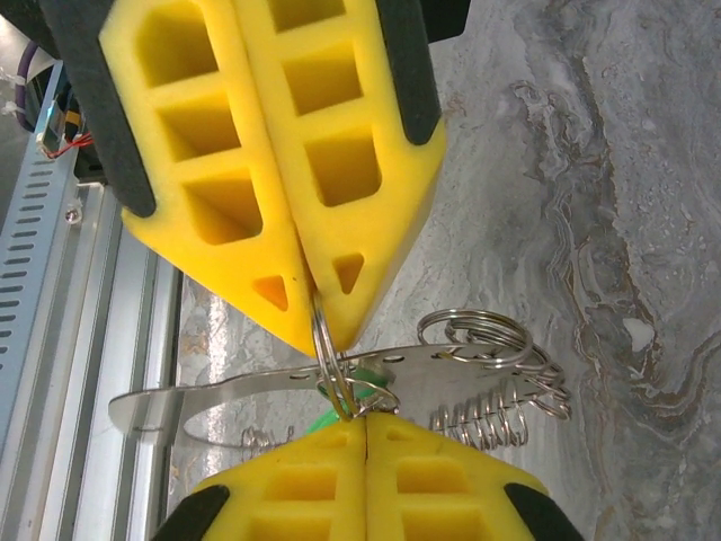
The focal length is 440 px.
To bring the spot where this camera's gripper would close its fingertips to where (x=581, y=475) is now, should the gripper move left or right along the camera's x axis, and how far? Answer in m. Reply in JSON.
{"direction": "right", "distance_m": 0.121}

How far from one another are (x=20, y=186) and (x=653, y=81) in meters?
0.520

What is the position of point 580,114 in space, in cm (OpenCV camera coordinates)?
(17.7, -12.7, 35.4)

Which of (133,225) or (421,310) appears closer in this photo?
(133,225)

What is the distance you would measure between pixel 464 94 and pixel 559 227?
14.1 cm

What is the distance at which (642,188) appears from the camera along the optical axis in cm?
32.2

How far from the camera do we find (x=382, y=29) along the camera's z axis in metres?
0.062

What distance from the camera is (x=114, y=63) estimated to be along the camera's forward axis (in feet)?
0.204

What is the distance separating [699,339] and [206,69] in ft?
1.050

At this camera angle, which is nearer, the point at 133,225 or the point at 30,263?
the point at 133,225

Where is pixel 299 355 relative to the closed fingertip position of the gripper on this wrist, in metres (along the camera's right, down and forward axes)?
(-0.040, 0.017, 0.181)

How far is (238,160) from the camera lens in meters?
0.065

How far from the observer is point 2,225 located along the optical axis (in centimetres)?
32.2

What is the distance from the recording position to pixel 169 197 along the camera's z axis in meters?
0.066

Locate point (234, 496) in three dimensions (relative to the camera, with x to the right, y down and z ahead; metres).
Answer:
(-0.018, 0.032, 0.062)

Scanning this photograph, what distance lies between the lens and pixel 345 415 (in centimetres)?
8.8

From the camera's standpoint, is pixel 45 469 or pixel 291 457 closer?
pixel 291 457

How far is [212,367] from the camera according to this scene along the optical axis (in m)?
0.273

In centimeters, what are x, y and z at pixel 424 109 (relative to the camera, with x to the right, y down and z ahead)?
(0.9, -2.4, 6.4)

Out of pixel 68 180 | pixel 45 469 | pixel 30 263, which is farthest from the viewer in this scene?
pixel 68 180

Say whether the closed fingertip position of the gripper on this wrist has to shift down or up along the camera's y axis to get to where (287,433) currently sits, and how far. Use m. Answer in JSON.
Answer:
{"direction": "down", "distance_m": 0.059}

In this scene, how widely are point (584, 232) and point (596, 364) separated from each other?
0.308ft

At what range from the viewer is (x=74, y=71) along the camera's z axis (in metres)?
0.063

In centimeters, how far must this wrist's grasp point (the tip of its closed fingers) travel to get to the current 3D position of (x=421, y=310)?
19.6

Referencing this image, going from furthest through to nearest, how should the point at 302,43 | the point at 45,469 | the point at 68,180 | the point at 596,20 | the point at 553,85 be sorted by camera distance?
the point at 596,20 → the point at 553,85 → the point at 68,180 → the point at 45,469 → the point at 302,43

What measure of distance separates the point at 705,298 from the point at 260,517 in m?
0.329

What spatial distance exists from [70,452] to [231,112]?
0.902ft
